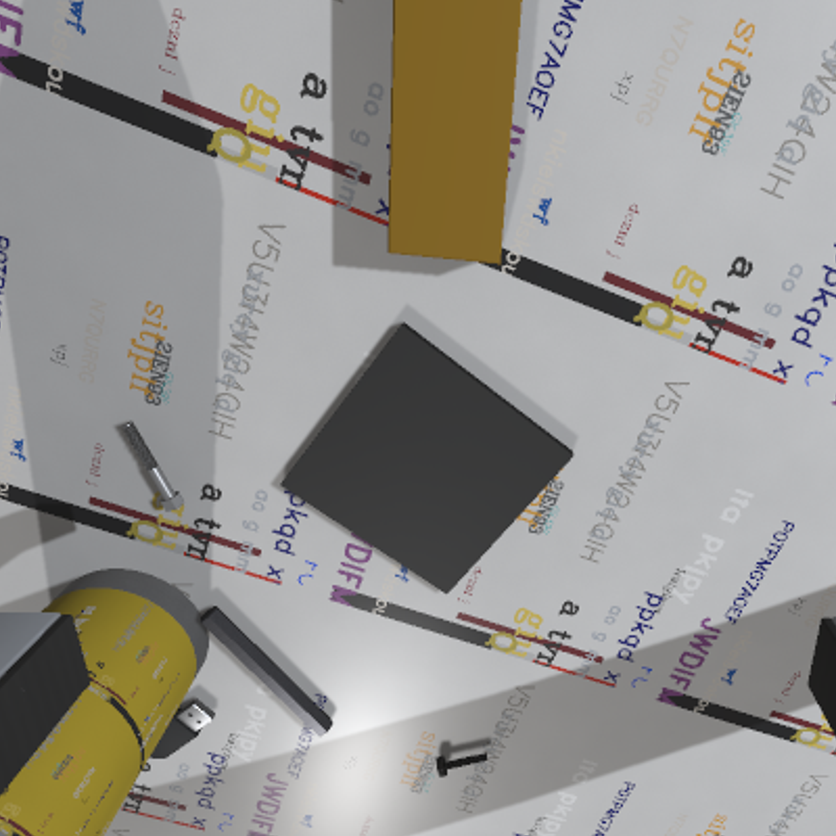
What planar move lines the claw up with the bottle, no forward motion? Roughly is fine. Reply in plain English.
The sideways and vertical offset from the gripper's axis to the bottle is 14 centimeters to the left and 13 centimeters down.
Please find the distance between the plug and the gripper's fingertips. Roughly is fine. Reply in plain English.
Measured from the fingertips, the plug is 31 centimeters away.
how far is the driver bit off the gripper centerline, left or right? Roughly is fine. Reply in plain English.
Centering the tool tip on the driver bit calls for a sideways translation of 11 centimeters to the left.
Fingers closer to the tile near [427, 460] or the bolt near [458, 763]? Reply in plain English.
Given the bolt near [458, 763] and the tile near [427, 460], the closer one to the gripper is the tile.
Along the approach direction, how far is the bottle past the fingertips? Roughly is fine. Reply in plain English.
Counting only the direction the gripper points, the bottle is ahead of the jaw tips by 9 centimeters.
is it lined up with the block near [452, 86] within 4 centimeters or not
(Y/N)
N
What forward advance puts the fingertips level with the driver bit? Roughly is fine. Reply in plain English.
Depth-wise, along the approach, the driver bit lies in front of the fingers by 19 centimeters.
How far must the end effector travel sideways and vertically to aim directly at the surface at [101, 791]? Roughly is fine. Reply in plain English.
Centering the claw on the surface at [101, 791] means moving it 13 centimeters to the left and 14 centimeters down.
